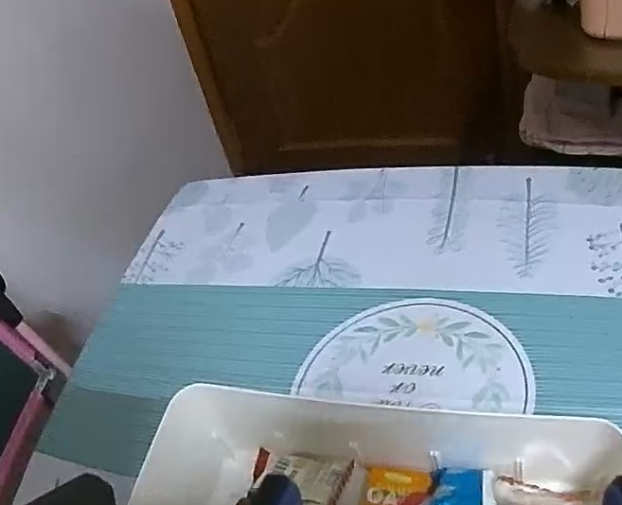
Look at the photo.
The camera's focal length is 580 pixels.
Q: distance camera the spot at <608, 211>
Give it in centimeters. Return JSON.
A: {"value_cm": 54.4}
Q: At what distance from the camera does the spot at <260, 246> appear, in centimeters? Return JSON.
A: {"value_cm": 65.3}
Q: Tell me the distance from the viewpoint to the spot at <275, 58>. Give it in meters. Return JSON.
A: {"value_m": 1.540}
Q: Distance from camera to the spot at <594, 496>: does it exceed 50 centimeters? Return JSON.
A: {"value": false}
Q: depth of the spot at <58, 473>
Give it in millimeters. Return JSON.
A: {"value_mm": 501}
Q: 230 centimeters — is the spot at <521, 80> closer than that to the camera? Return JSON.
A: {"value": true}
